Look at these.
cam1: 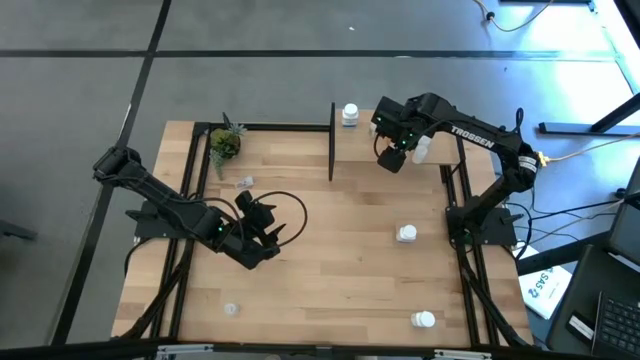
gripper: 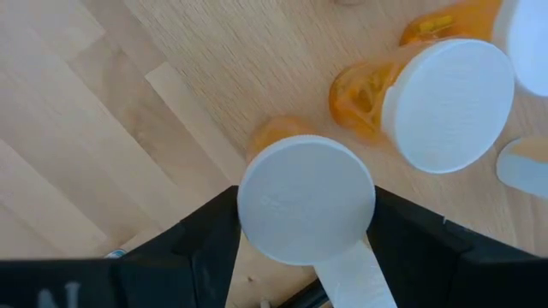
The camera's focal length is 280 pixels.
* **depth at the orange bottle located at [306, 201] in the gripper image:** 8.6 centimetres.
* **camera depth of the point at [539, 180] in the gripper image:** 15.3 centimetres.
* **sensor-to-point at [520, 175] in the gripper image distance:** 16.4 centimetres.
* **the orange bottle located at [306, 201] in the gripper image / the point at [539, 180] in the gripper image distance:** 15.4 centimetres.
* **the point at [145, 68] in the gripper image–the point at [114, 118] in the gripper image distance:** 5.9 centimetres.
